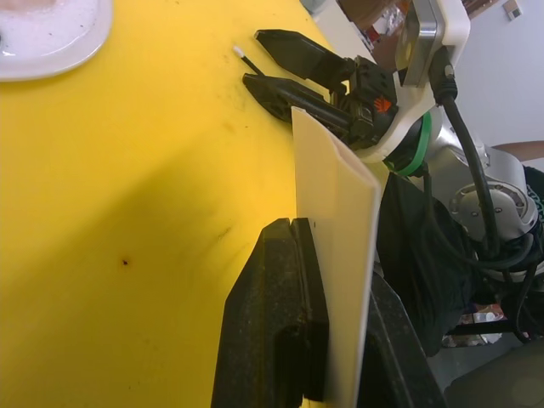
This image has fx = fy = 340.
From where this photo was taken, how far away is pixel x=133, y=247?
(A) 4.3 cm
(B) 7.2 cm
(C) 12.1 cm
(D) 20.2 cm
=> (C)
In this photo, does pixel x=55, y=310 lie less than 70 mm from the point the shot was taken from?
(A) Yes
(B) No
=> (B)
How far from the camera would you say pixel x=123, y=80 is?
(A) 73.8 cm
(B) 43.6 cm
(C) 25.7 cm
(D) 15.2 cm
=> (D)
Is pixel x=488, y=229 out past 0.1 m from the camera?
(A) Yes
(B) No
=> (A)
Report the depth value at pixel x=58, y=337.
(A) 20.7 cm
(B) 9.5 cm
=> (B)
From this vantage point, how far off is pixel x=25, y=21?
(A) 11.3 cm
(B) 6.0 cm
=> (A)
